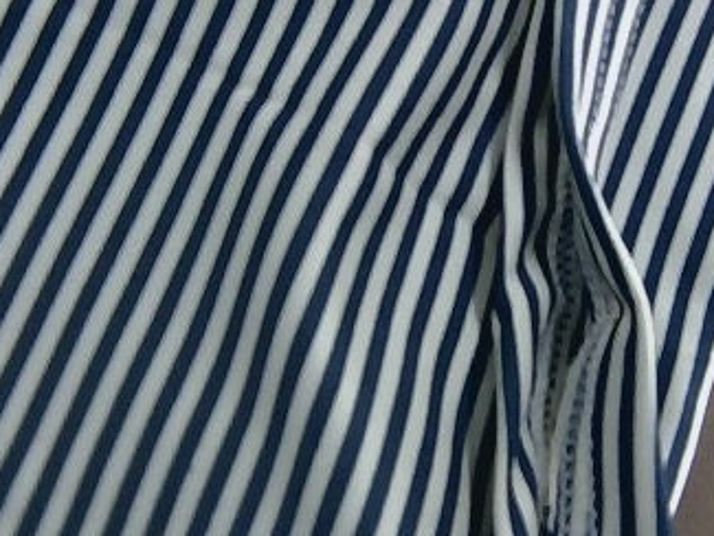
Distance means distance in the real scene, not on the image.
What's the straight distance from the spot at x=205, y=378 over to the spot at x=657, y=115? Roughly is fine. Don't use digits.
Nine centimetres.
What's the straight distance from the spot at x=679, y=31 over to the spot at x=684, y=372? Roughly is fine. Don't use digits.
Six centimetres.
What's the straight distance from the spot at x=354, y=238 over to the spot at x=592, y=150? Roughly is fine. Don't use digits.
Four centimetres.
